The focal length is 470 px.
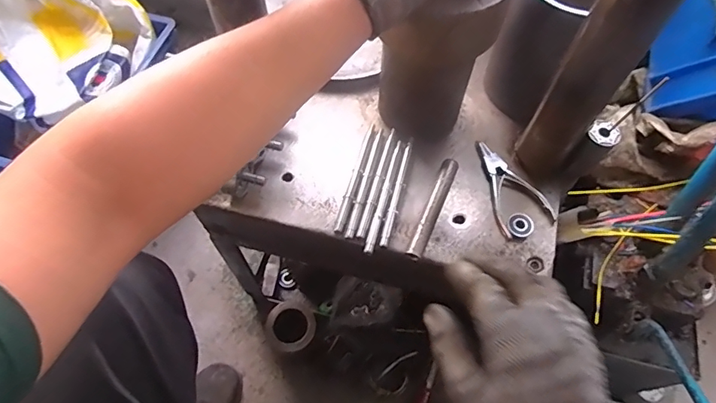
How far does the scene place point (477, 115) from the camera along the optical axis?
0.652 meters

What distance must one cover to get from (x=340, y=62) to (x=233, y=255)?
0.439m

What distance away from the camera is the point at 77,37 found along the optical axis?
0.937 m

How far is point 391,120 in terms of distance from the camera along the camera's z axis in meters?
0.630

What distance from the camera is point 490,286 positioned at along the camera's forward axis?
304mm

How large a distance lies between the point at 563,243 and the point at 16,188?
64.1cm

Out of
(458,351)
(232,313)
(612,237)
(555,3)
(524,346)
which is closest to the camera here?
(524,346)

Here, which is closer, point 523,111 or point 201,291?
point 523,111

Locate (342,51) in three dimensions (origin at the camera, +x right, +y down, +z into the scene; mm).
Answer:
(-13, -129, 407)

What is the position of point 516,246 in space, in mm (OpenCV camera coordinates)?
(192, 54, 564)

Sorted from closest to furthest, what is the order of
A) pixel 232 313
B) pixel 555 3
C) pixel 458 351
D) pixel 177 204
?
pixel 458 351 < pixel 177 204 < pixel 555 3 < pixel 232 313

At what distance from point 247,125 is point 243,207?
0.251m

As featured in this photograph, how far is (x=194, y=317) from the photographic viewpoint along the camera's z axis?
95.9cm

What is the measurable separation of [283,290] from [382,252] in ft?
1.543

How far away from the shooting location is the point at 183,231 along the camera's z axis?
1.037m

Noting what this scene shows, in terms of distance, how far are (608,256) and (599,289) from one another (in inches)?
2.06

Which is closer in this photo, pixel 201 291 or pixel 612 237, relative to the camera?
pixel 612 237

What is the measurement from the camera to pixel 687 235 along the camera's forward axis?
53.3 centimetres

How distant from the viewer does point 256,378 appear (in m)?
0.899

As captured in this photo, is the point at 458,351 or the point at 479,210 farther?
the point at 479,210

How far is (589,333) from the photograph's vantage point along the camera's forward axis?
31.6cm

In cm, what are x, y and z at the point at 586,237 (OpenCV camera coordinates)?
(32.3, 5.1, 65.7)

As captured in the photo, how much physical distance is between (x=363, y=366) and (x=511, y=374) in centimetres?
65.5
